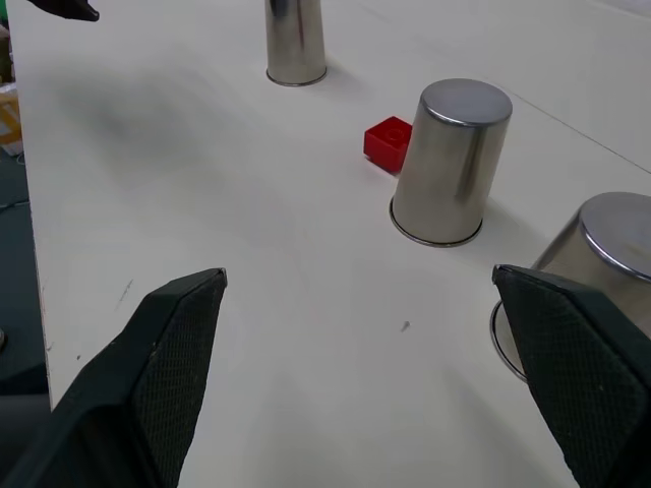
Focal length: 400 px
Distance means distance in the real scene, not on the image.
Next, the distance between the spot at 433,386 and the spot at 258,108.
10.5 inches.
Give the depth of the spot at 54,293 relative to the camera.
8.9 inches.
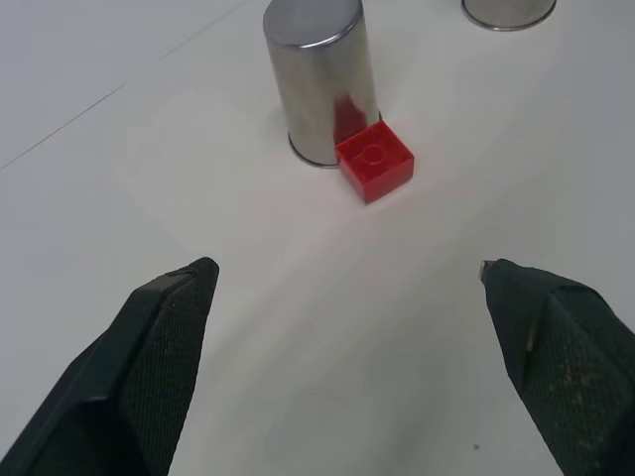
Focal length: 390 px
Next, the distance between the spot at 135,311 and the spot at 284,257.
5.9 inches.
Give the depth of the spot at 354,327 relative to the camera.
7.6 inches.
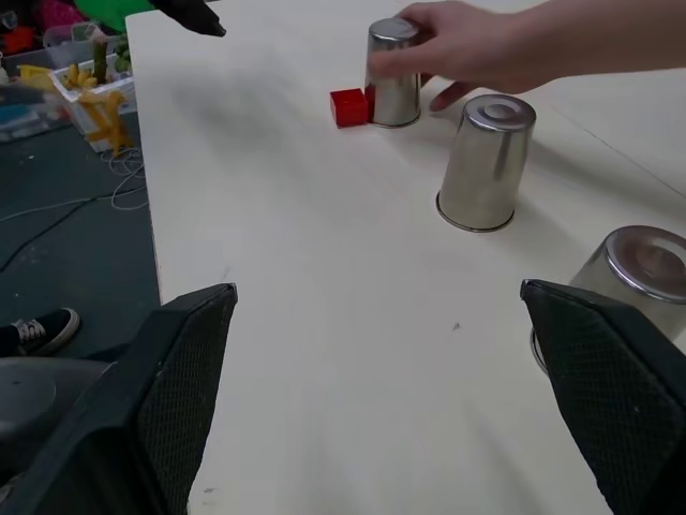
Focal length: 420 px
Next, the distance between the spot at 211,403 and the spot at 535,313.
3.0 inches.
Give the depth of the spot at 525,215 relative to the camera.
12.5 inches.
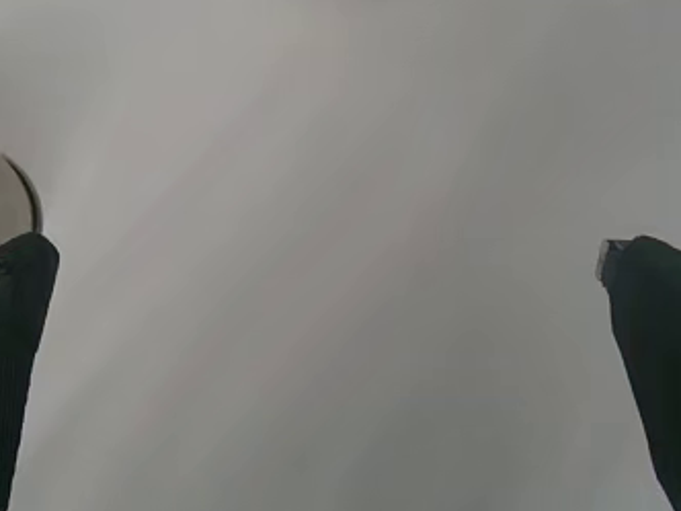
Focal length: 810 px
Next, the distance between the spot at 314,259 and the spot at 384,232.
0.8 inches.
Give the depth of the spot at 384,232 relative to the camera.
8.6 inches.
